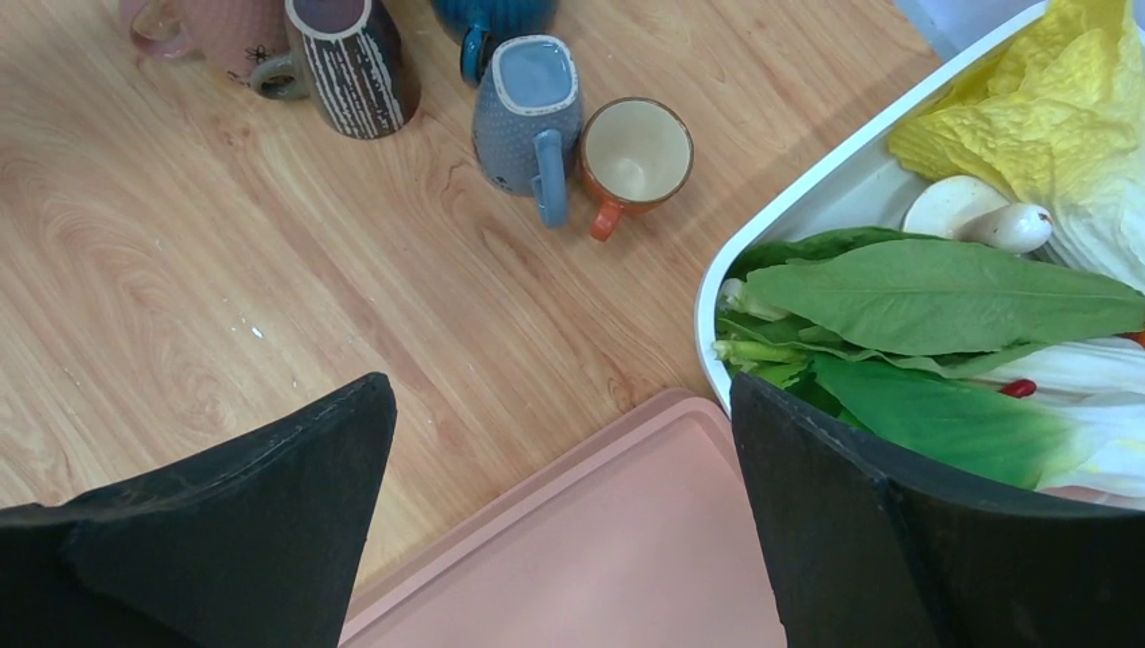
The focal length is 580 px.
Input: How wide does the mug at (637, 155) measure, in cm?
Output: 6.9 cm
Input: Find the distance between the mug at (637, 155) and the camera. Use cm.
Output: 33.2 cm
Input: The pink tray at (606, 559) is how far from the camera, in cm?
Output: 33.8 cm
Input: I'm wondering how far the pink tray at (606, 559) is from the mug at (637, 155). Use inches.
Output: 9.2 in
